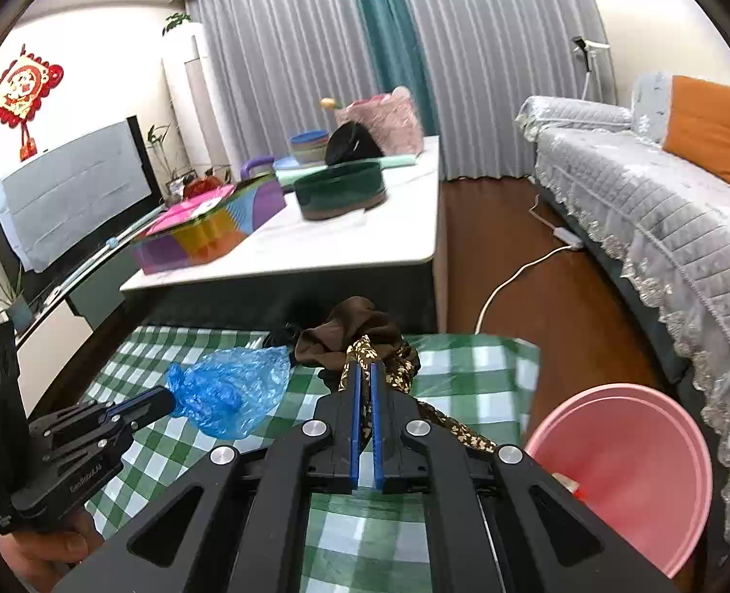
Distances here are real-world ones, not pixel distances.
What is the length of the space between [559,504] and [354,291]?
28.2 cm

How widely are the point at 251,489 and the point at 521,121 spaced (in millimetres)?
1809

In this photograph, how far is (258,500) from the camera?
0.050m

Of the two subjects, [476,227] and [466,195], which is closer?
[476,227]

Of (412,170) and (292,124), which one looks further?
(292,124)

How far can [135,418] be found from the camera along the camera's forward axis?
0.135 metres

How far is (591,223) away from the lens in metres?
0.751

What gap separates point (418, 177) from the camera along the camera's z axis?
549 mm

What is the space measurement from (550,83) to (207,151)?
2418mm

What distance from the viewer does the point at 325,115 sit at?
6.081 ft

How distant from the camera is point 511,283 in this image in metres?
0.876

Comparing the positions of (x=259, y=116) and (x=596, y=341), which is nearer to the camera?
(x=596, y=341)

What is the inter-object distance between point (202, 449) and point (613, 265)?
102.9 centimetres

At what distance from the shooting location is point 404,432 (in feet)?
0.252

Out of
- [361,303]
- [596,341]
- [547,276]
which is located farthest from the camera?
[547,276]

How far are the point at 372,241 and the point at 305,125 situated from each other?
2060 mm

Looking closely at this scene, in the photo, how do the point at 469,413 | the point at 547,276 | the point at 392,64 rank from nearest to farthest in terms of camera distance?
1. the point at 469,413
2. the point at 547,276
3. the point at 392,64

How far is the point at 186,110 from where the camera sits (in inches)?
58.42

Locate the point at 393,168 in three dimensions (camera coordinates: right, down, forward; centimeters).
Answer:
(6.8, -30.6, 66.3)

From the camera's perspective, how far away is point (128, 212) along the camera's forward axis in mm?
1228

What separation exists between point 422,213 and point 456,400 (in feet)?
0.772

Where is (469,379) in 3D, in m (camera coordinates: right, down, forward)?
(0.102, 0.081, 0.268)

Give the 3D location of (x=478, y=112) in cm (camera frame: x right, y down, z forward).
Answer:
(77.3, -125.3, 162.3)
